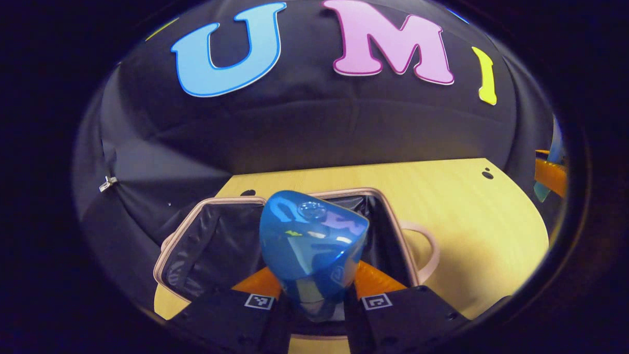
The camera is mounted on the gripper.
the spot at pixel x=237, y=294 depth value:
6.3 cm
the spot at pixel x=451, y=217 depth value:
29.3 cm
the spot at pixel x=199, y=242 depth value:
27.9 cm
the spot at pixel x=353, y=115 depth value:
39.0 cm
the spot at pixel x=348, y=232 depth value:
7.2 cm
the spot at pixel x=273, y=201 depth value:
8.8 cm
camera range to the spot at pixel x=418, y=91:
31.9 cm
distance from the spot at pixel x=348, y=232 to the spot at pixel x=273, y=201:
4.4 cm
